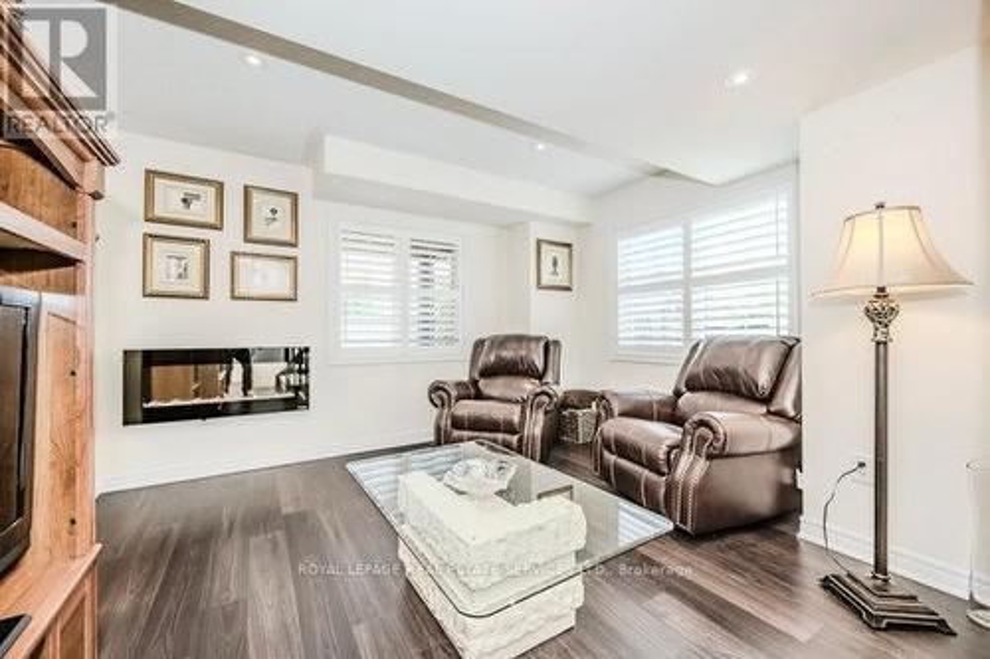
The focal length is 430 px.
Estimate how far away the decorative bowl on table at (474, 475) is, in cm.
177.1
